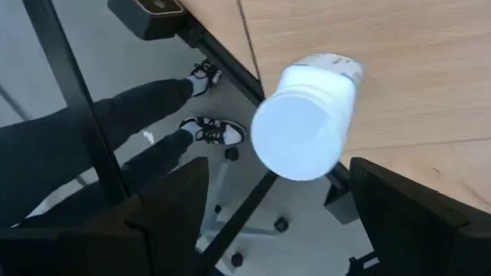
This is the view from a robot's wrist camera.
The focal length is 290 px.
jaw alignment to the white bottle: 1cm right and 2cm up.
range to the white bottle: 11cm.
